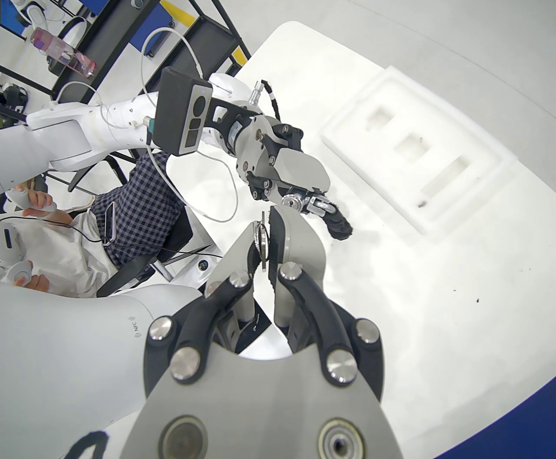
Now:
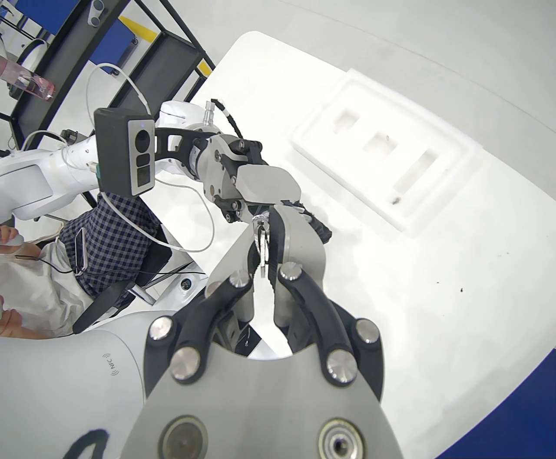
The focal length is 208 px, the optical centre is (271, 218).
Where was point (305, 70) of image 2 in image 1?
[342, 64]
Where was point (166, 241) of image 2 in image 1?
[188, 222]
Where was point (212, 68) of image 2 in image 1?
[247, 56]
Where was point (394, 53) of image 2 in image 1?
[434, 52]
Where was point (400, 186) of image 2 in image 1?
[429, 189]
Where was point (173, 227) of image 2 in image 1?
[198, 208]
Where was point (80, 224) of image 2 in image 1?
[111, 199]
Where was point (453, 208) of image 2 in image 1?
[480, 218]
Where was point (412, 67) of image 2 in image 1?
[452, 68]
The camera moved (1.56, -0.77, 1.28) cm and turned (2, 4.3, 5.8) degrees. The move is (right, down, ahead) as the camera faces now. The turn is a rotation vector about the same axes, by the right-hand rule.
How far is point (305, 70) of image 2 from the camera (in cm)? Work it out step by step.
Match in image 1: (342, 64)
Lens distortion: too large to triangulate
Estimated depth ≈ 50.9 cm
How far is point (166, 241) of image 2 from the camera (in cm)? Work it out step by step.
Match in image 1: (188, 222)
Lens distortion: small
Corrected for the turn = (188, 222) rotated by (-2, -4.3, -5.8) degrees = (170, 239)
Parallax in x = 170 - 166 = 4 px, too small to triangulate
Estimated depth ≈ 79.4 cm
